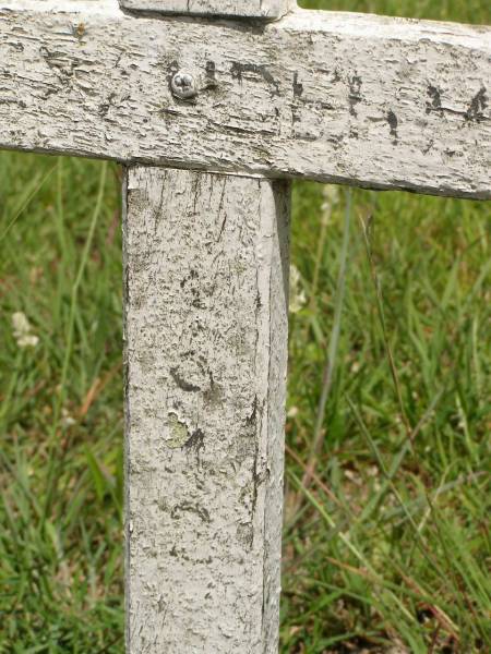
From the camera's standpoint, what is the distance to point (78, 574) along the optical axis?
1869 millimetres

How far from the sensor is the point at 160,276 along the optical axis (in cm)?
115

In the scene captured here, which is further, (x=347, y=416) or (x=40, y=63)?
(x=347, y=416)

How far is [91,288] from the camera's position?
8.45 feet

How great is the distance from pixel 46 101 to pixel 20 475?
1026 millimetres

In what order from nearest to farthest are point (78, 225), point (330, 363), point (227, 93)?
1. point (227, 93)
2. point (330, 363)
3. point (78, 225)

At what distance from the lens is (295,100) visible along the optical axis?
40.8 inches

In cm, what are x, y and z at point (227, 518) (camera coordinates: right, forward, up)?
(-2, 121, -21)

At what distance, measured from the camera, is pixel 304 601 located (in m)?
1.84

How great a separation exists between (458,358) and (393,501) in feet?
1.11

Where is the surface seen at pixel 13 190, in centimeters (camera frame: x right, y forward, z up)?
(-64, 301, 38)

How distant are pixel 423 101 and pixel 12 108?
0.43m

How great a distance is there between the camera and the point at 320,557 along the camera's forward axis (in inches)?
73.0

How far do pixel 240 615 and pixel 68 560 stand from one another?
788 mm

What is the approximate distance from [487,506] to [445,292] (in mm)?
639

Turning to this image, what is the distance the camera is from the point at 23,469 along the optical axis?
203 centimetres

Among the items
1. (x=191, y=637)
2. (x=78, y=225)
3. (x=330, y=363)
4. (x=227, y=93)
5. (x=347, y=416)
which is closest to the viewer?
(x=227, y=93)

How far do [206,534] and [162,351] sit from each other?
8.5 inches

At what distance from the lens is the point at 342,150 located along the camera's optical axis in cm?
104

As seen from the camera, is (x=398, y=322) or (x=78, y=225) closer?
(x=398, y=322)

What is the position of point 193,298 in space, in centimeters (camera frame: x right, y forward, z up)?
(-5, 115, 3)

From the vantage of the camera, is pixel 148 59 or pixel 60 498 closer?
pixel 148 59

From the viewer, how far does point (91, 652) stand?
1.70 m
